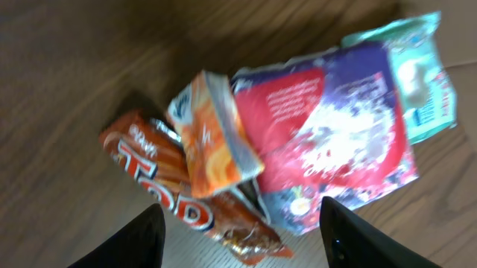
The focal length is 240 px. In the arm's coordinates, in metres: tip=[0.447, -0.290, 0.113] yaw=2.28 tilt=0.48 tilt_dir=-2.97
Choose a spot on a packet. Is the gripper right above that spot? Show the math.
Packet: pixel (224, 163)
Spot straight below the gripper: (211, 186)
Error right in the image ~ 0.007 m
Error up in the image ~ 0.015 m
Image right, in the arm's axes = (cos(yaw), sin(yaw)) = (cos(2.28), sin(2.28)) = (-0.651, 0.759)
Image up, in the arm's axes = (-sin(yaw), cos(yaw)) = (-0.759, -0.651)
Move = error right * image right + error up * image up = 0.007 * (-0.651, 0.759) + 0.015 * (-0.759, -0.651) = (-0.016, -0.004) m
Goal = tip + move = (0.447, -0.290) + (-0.016, -0.004) = (0.431, -0.294) m
Distance to move = sqrt((-0.016)**2 + (-0.004)**2) = 0.016 m
Lined up (within 0.02 m)? 0.016 < 0.02, so yes
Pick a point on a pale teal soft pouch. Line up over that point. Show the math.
Pale teal soft pouch: pixel (421, 78)
Spot straight below the gripper: (211, 186)
Error right in the image ~ 0.188 m
Error up in the image ~ 0.082 m
Image right, in the arm's axes = (cos(yaw), sin(yaw)) = (cos(2.28), sin(2.28)) = (-0.651, 0.759)
Image up, in the arm's axes = (-sin(yaw), cos(yaw)) = (-0.759, -0.651)
Move = error right * image right + error up * image up = 0.188 * (-0.651, 0.759) + 0.082 * (-0.759, -0.651) = (-0.185, 0.089) m
Goal = tip + move = (0.447, -0.290) + (-0.185, 0.089) = (0.262, -0.201) m
Distance to move = sqrt((-0.185)**2 + 0.089**2) = 0.205 m
Already lined up (within 0.02 m)? 0.205 >= 0.02, so no
